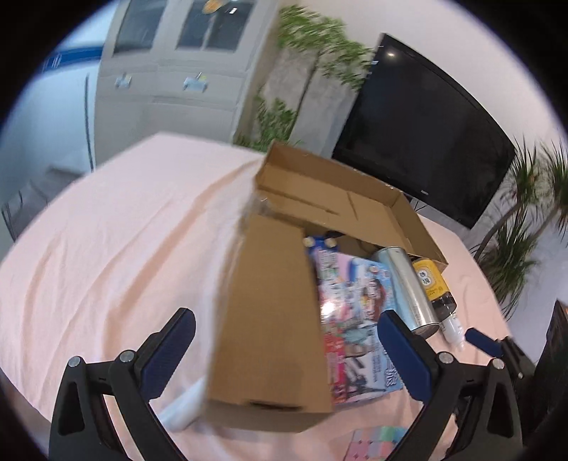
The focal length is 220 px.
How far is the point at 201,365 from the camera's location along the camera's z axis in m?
0.18

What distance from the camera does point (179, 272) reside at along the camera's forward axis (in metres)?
0.25

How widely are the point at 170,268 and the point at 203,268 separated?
0.04m

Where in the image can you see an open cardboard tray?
(337, 192)

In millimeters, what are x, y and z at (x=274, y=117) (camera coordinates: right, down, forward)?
(-53, -678, 1027)

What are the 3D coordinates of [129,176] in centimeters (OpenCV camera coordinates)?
(-34.4, -15.1, 37.5)

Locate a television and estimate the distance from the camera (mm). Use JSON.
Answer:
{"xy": [426, 135], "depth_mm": 809}

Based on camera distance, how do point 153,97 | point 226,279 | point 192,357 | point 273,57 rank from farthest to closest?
point 273,57 > point 153,97 > point 226,279 > point 192,357

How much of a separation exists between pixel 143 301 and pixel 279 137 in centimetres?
110.1

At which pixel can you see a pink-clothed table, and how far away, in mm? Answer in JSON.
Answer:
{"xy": [107, 248], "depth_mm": 235}

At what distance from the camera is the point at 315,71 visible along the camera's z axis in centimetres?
87.0

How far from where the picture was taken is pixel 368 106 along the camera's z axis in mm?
791

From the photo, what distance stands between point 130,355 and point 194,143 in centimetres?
67.6

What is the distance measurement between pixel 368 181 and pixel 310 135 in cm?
70.6

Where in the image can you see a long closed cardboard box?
(270, 319)

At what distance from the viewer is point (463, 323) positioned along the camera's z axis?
0.992ft

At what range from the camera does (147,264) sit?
24.2cm

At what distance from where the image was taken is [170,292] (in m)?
0.23

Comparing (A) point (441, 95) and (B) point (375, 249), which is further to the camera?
(A) point (441, 95)

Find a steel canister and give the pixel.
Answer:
(408,284)

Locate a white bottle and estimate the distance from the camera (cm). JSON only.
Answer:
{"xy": [454, 328], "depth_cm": 26.5}

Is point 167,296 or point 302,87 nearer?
point 167,296

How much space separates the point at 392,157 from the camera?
92.2 centimetres
